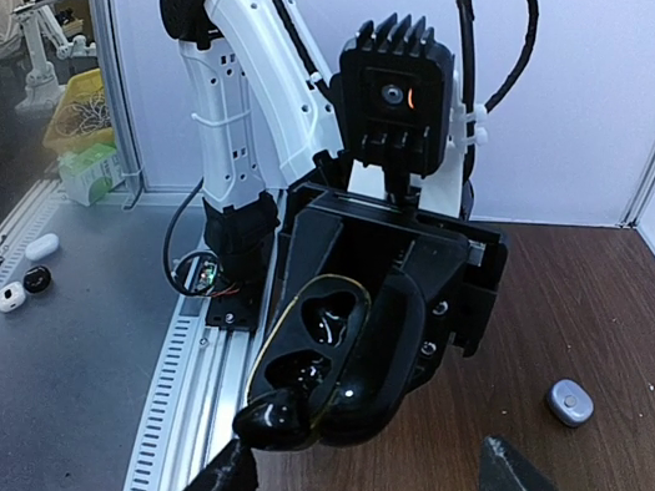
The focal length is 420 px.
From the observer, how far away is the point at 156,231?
672mm

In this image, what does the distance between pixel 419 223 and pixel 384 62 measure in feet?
0.226

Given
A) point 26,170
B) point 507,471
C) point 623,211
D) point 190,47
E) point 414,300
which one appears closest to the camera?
point 507,471

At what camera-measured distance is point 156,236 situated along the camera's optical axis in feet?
2.175

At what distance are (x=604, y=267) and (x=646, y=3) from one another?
47.0 centimetres

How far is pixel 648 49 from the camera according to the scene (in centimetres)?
52.8

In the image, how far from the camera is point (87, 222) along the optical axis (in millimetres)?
688

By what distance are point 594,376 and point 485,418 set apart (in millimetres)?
174

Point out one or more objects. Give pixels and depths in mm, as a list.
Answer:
- lavender earbud (569, 403): 413 mm
- case (292, 345): 114 mm

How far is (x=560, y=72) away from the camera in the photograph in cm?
58.2

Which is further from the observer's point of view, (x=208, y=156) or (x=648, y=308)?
(x=648, y=308)

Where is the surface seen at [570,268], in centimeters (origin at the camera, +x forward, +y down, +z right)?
(61.9, 4.0, 40.0)

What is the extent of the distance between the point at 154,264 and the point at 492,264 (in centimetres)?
56.0

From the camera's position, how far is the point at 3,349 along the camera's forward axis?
18.68 inches

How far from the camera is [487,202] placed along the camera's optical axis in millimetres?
759

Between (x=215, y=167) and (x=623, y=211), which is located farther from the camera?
(x=623, y=211)

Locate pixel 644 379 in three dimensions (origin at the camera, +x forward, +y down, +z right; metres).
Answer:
(0.450, 0.191, 0.434)

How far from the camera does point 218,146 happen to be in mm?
425
